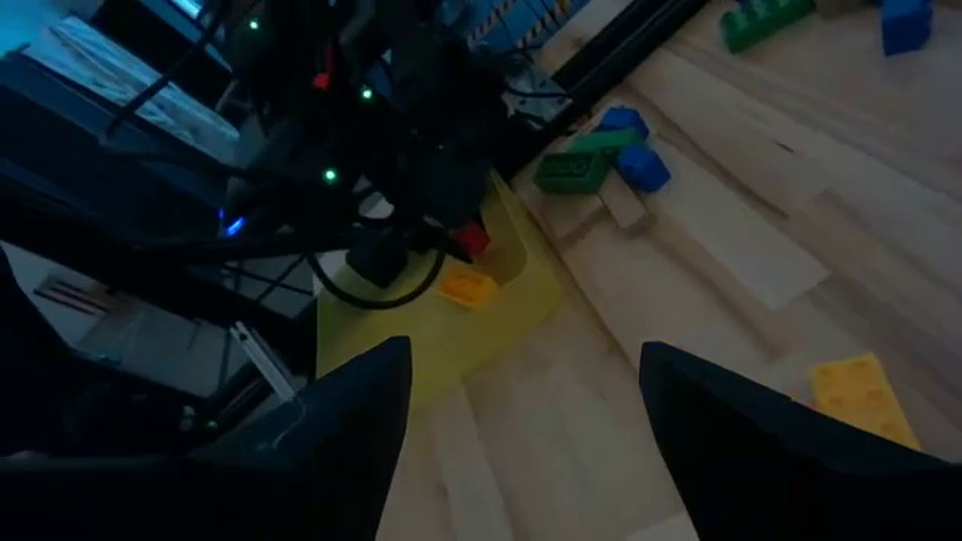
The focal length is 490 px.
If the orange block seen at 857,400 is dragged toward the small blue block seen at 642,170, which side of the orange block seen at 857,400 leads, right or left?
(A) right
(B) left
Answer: B
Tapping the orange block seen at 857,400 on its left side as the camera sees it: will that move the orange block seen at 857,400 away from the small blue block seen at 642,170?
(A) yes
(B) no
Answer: A
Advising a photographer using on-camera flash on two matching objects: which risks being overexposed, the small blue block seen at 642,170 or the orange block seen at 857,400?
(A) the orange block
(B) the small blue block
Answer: A
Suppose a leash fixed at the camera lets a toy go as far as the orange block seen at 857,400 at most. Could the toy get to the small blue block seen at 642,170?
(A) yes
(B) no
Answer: B
